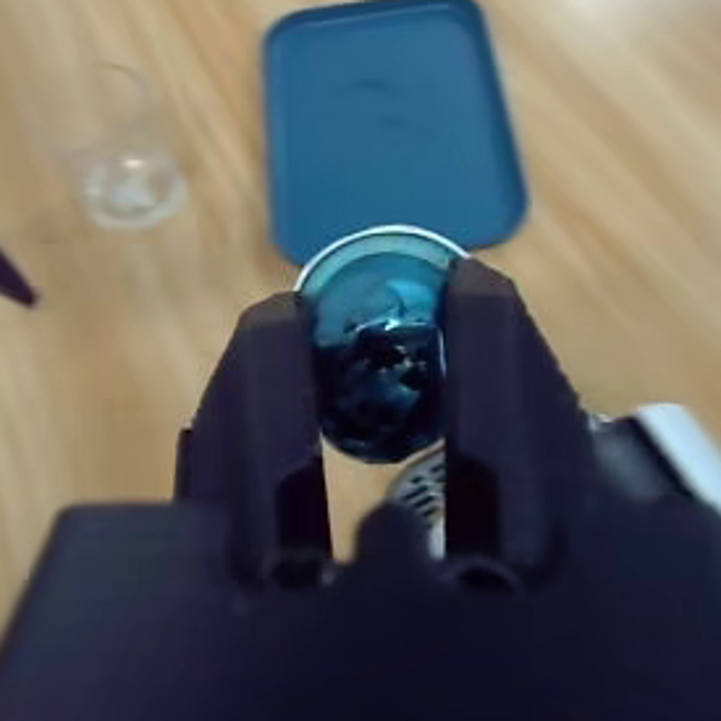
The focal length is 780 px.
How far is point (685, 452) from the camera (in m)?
0.207
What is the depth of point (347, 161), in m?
0.537
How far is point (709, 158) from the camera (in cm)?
52.2
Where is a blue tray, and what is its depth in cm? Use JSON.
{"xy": [384, 100], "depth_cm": 56.1}
